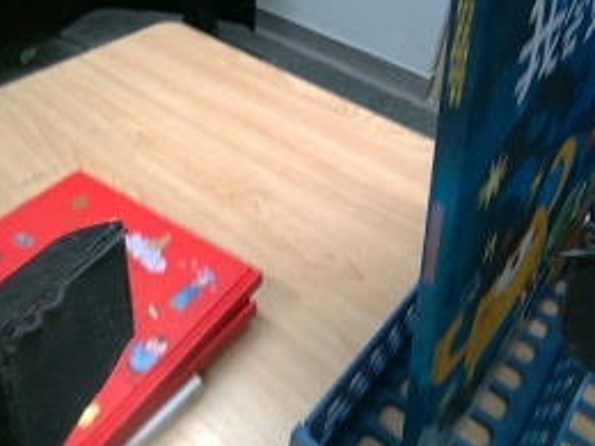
What's the camera's distance to pixel (x=406, y=56)? 1585 millimetres
How far from the camera would you say the rack near (x=358, y=440) is? 280 millimetres
Find the distance between the blue picture book near (x=527, y=165) and the camera. 167 millimetres
What's the depth of pixel (x=566, y=417) in this frame? 201 millimetres
How far off is pixel (x=193, y=316) from whoever took this picture? 289 millimetres
How far would I have to move to get from the rack near (x=358, y=440) to the blue picture book near (x=527, y=165) in a straight line? 186 millimetres
